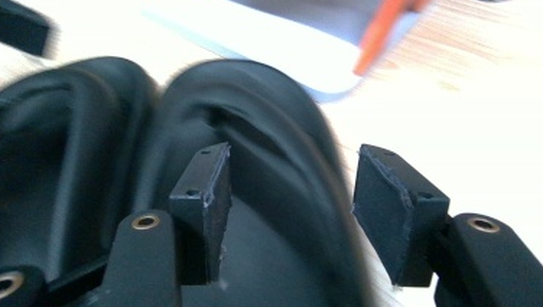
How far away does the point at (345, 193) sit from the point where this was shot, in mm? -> 173 millimetres
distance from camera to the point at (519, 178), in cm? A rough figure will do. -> 19 centimetres
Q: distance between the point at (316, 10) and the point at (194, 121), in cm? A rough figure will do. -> 17 centimetres
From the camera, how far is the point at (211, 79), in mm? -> 206 millimetres
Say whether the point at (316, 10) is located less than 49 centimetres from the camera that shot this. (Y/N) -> Y
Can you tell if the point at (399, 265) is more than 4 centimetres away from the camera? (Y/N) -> Y
